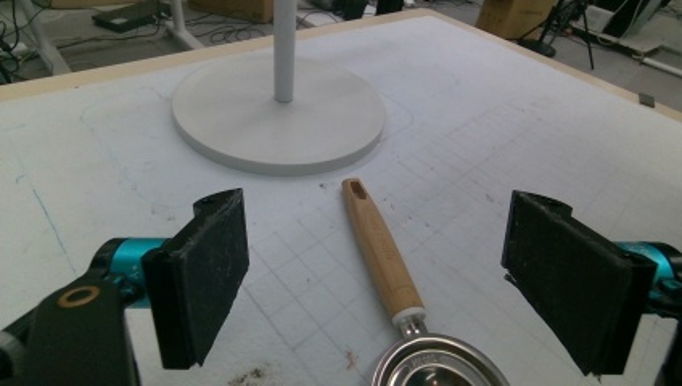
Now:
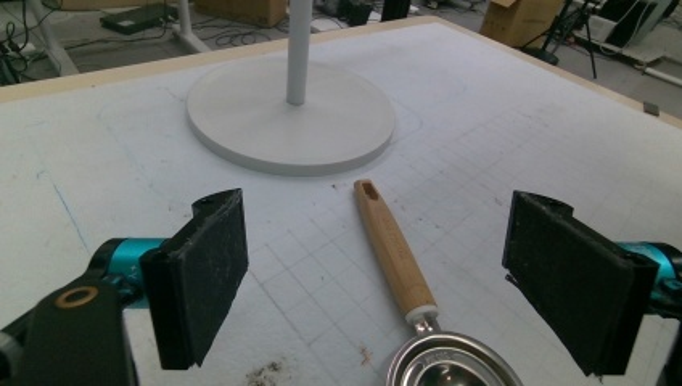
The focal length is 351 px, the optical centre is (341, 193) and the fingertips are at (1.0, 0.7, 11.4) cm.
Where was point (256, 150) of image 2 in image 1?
[243, 150]
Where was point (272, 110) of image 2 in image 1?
[260, 108]
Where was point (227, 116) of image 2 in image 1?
[213, 115]
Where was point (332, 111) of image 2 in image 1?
[321, 109]
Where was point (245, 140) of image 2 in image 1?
[231, 140]
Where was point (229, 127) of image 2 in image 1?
[215, 127]
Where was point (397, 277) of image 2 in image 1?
[384, 279]
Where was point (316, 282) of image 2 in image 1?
[301, 284]
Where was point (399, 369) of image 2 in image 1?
[385, 373]
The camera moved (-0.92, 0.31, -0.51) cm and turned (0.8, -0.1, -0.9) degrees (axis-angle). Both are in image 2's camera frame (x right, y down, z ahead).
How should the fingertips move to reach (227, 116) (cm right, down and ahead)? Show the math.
Match in image 1: (213, 115)
Lens distortion: small
Without the rotation = (213, 115) rotated by (-0.8, 0.1, 0.9) degrees = (215, 118)
Shift in x = 215 - 227 = -12 px
Pixels from centre = 215 - 341 = -126 px
Depth = (focal length × move right - pixels from centre × move ahead) / shift = (351 × (-0.92) - (-126) × (-0.51)) / (-12) = (-322.92 - 64.26) / (-12) = -387.18 / (-12) = 32.3 cm
Right of the camera = (x - centre x) × depth / focal length = (227 - 341) × 32.3 / 351 = -10.5 cm
Down from the camera = (y - centre y) × depth / focal length = (116 - 193) × 32.3 / 351 = -7.1 cm
Offset = (right, down, depth) - fingertips = (-10.5, -7.1, 32.3) - (1.0, 0.7, 11.4) = (-11.5, -7.8, 20.9) cm
Is that point where the fingertips would close? no
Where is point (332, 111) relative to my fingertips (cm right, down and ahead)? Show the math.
Match in image 1: (321, 109)
Lens distortion: small
Without the rotation = (321, 109) rotated by (-0.8, 0.1, 0.9) degrees = (323, 114)
Shift in x = 323 - 332 = -9 px, too small to triangulate
Estimated depth ≈ 35.6 cm
Right of the camera = (x - centre x) × depth / focal length = (332 - 341) × 35.6 / 351 = -0.9 cm
Down from the camera = (y - centre y) × depth / focal length = (111 - 193) × 35.6 / 351 = -8.3 cm
Offset = (right, down, depth) - fingertips = (-0.9, -8.3, 35.6) - (1.0, 0.7, 11.4) = (-1.9, -9.0, 24.2) cm
Is that point where the fingertips would close? no
